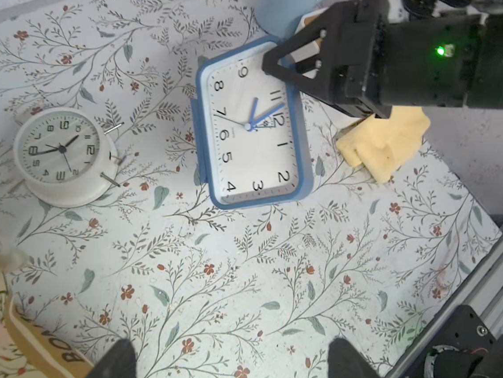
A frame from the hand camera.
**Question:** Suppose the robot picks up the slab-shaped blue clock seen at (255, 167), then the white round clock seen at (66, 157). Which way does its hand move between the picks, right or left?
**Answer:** left

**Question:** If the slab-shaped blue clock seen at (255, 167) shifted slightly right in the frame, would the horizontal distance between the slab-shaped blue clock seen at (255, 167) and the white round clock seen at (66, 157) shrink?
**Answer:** no

